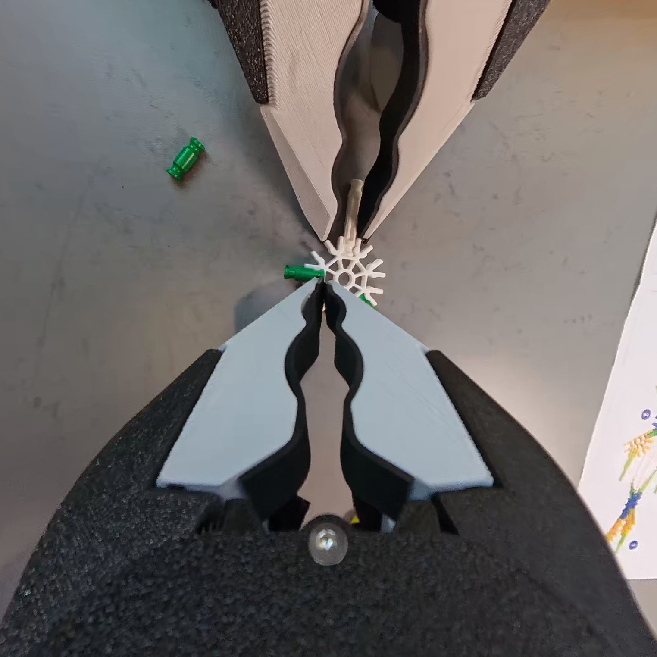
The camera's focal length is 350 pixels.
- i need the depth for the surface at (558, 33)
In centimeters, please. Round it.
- 16 centimeters
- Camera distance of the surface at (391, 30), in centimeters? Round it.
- 12 centimeters
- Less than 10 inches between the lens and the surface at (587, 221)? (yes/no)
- Yes
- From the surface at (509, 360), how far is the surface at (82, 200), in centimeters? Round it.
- 21 centimeters
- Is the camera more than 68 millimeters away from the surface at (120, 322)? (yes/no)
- Yes
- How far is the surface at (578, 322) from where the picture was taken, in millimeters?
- 188 millimeters
